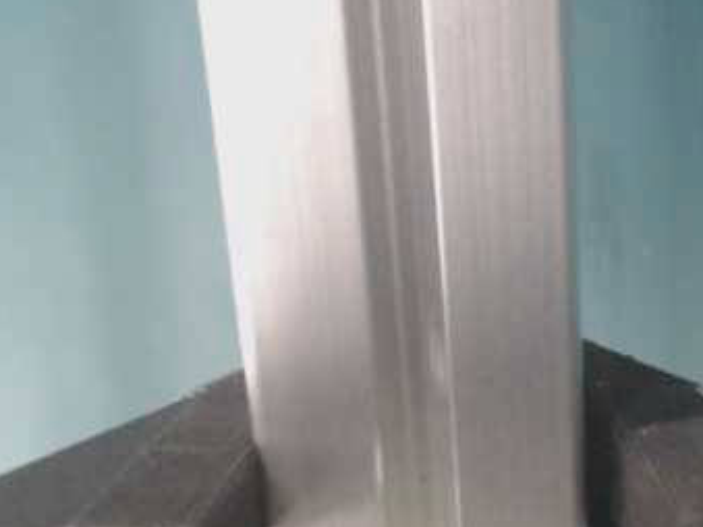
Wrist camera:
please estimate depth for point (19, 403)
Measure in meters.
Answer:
0.374
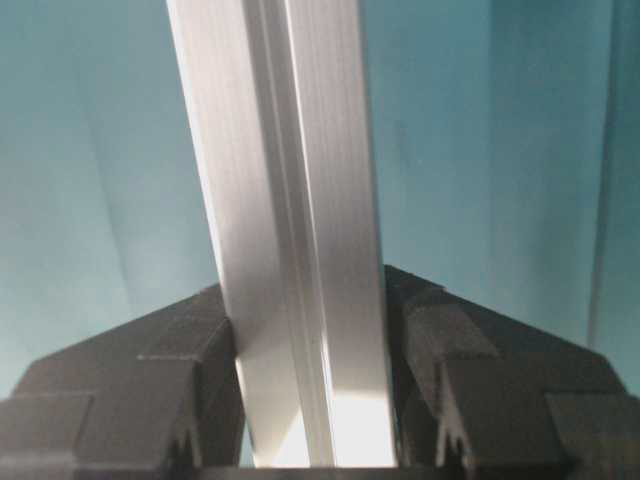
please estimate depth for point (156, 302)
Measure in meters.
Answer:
0.472
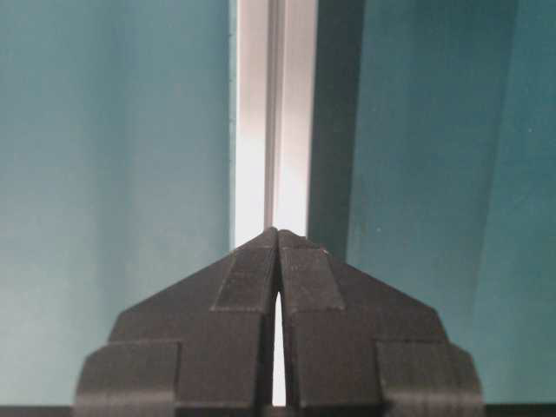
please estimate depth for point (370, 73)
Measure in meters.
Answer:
0.255
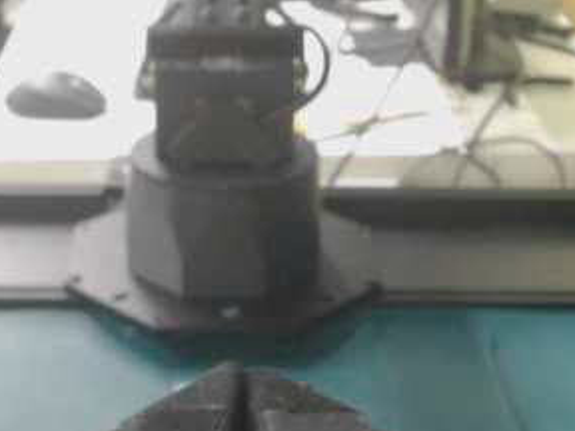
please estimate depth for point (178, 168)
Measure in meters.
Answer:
0.712
